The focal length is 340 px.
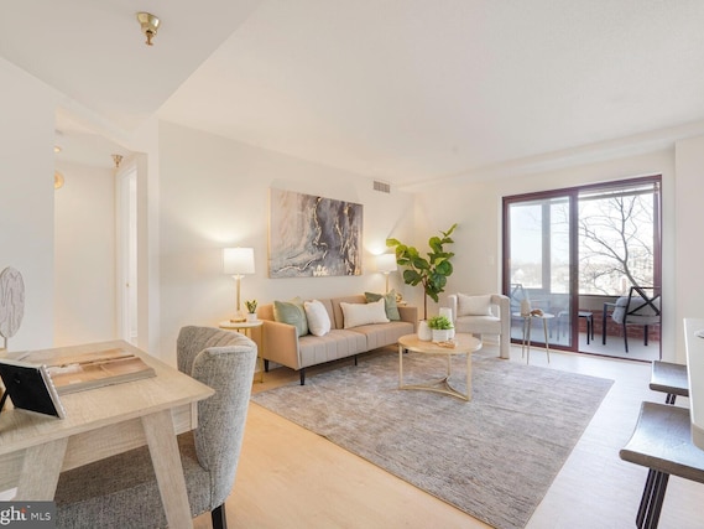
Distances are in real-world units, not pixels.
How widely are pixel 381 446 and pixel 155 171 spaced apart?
312 cm

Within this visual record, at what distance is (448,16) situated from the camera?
1.87 meters

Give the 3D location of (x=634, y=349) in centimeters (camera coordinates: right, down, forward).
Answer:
(379, 115, 438)

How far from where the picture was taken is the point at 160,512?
1147 millimetres

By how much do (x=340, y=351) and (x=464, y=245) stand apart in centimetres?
299

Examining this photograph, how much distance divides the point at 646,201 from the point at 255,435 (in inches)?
201

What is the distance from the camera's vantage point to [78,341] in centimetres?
431

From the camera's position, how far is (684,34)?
1.96 m

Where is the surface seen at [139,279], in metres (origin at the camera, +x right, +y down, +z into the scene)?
(-2.04, 0.14, 3.34)

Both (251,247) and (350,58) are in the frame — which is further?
(251,247)

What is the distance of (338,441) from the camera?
235cm

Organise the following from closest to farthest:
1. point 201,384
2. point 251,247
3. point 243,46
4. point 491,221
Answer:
point 201,384
point 243,46
point 251,247
point 491,221

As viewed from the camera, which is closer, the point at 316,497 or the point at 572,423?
the point at 316,497

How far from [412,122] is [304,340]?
2.48 metres

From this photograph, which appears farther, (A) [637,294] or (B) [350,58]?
(A) [637,294]

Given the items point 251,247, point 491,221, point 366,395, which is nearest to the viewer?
point 366,395

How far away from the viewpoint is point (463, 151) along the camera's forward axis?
165 inches

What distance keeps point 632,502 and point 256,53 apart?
133 inches

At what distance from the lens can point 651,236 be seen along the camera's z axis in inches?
159

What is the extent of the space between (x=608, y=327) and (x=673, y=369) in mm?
3618

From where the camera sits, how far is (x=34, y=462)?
2.91 ft

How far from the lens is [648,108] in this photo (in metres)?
2.96

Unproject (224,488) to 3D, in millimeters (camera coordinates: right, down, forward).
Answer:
(-478, 846, 1298)
